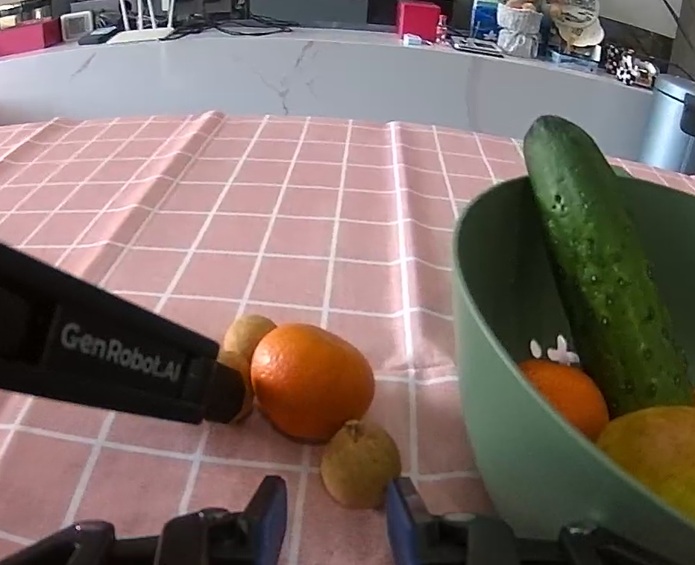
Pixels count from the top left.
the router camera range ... 1.61 meters
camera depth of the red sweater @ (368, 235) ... Not visible
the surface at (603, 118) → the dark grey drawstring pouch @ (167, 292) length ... Not visible
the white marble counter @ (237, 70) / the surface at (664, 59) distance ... 1.45 meters
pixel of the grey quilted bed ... Grey quilted bed not visible
